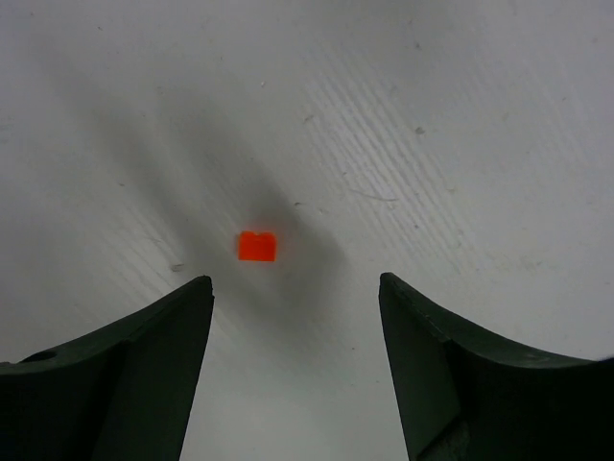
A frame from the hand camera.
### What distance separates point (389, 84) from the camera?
Approximately 161 millimeters.

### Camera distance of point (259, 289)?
Its depth is about 175 millimeters.

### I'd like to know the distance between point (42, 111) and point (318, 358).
I get 160 millimeters.

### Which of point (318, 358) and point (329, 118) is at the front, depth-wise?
That's point (329, 118).

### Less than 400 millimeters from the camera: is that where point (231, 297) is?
Yep

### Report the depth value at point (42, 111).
It's 144 millimeters away.

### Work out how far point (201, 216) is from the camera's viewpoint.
Estimated at 163 millimeters.

